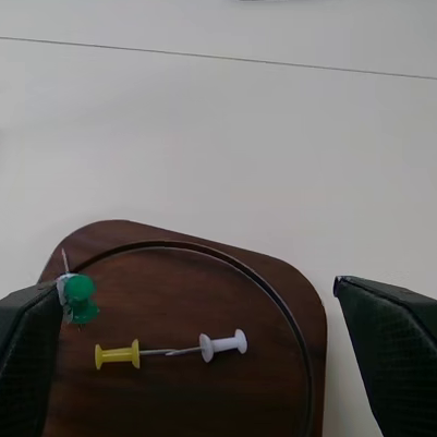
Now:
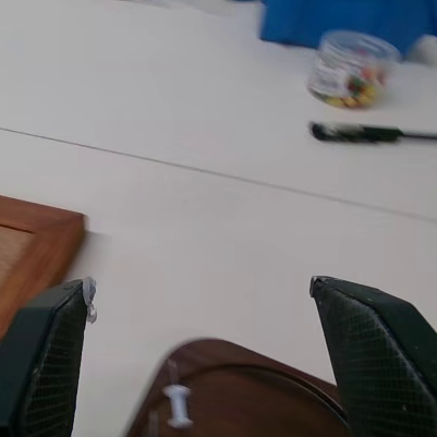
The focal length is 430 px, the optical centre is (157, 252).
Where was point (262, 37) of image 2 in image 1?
out of view
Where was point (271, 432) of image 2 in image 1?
[179, 308]
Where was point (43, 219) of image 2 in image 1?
out of view
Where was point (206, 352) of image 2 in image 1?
[104, 236]
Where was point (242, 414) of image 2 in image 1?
[146, 295]
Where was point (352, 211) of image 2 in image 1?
[275, 72]
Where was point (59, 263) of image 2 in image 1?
out of view
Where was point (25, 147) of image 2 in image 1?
out of view
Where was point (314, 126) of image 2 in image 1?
out of view
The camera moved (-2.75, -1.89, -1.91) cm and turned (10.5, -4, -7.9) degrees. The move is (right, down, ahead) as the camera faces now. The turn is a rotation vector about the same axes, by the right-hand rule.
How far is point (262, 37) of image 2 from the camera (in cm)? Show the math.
Same point in image 1: out of view, so can't triangulate
Depth by eye ≈ 44.0 cm
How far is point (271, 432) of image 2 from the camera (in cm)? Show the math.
Same point in image 1: (179, 308)
Lens distortion: small
Without the rotation = (179, 308) rotated by (-10.5, 4, 7.9) degrees = (197, 396)
Shift in x = 197 − 271 = -74 px
Pixels from centre = 197 − 157 = 40 px
Depth = (focal length × move right − pixels from centre × move ahead) ÷ shift = (430 × (-2.75) − 40 × (-1.91)) ÷ (-74) = (-1182.5 − (-76.4)) ÷ (-74) = -1106.1 ÷ (-74) = 14.9 cm
